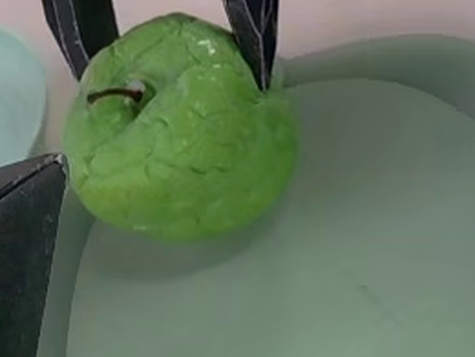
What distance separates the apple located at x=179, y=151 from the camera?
8.4 in
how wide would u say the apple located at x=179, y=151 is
2.5 in
